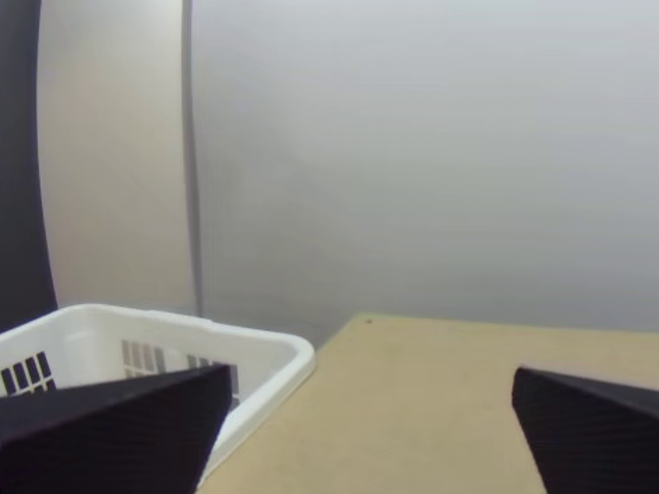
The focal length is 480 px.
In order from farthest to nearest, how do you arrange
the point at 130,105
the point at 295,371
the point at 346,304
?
the point at 130,105 → the point at 346,304 → the point at 295,371

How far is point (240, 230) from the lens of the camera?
0.819 metres

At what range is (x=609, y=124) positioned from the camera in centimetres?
54.7

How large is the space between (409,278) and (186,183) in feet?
1.422

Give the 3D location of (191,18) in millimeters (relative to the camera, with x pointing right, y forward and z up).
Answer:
(-254, 777, 410)

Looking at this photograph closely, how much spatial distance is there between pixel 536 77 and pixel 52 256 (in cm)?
113.5

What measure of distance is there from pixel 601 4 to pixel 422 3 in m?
0.253

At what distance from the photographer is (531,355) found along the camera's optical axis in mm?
393

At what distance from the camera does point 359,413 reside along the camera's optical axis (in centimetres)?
32.7

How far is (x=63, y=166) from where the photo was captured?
1.000 metres

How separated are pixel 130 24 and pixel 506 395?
92.0cm

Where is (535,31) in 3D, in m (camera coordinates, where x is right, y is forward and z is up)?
(0.272, 0.561, 0.294)

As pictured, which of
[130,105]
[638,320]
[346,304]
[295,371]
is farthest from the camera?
[130,105]

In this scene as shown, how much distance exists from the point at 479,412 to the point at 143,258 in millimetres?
790

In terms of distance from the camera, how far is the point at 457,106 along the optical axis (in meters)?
0.629

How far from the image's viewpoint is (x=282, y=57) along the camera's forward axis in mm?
720

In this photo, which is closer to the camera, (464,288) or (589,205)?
(589,205)

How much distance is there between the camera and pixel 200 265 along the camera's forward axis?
2.883 feet

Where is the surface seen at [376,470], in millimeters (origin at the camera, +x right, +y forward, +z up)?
(26, 263, -133)

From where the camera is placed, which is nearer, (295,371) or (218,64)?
(295,371)

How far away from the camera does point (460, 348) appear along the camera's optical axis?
0.417 m

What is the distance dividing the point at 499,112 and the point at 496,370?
38.1 cm

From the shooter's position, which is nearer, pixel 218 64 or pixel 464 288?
pixel 464 288
